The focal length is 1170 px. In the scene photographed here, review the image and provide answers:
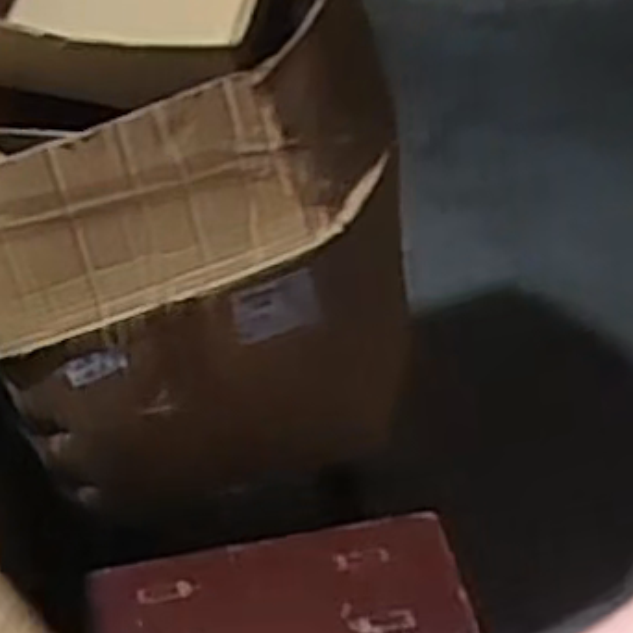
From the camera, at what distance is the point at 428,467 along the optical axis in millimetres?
1936

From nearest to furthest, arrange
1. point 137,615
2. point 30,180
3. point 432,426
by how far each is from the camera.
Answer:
point 30,180 → point 137,615 → point 432,426

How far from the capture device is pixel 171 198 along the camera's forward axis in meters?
0.93

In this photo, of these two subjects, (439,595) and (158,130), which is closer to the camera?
(158,130)

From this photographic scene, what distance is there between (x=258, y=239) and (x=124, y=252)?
4.62 inches

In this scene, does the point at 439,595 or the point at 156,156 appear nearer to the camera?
the point at 156,156

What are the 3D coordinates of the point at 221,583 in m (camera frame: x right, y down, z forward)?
(-0.086, 0.238, 1.053)

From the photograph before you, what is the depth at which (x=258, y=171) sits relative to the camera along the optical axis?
37.78 inches

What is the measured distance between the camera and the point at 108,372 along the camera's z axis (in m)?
0.98

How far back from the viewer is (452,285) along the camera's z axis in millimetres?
2118

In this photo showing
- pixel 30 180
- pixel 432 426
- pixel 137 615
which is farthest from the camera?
pixel 432 426

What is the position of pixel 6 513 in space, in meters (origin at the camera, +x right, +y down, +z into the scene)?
(-0.285, 0.182, 1.065)

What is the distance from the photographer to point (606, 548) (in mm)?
2005

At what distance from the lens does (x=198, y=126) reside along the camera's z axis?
0.92 m

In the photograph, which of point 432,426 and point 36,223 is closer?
point 36,223

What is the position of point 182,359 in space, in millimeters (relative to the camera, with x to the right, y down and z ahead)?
(-116, 38, 1008)

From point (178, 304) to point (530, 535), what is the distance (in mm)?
1165

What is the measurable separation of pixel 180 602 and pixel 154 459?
134 millimetres

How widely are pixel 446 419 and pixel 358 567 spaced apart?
2.896 ft

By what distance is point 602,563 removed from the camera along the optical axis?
6.580 feet

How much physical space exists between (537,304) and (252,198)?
118.8 centimetres

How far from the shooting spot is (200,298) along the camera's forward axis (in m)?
0.97

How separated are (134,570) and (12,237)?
341 millimetres
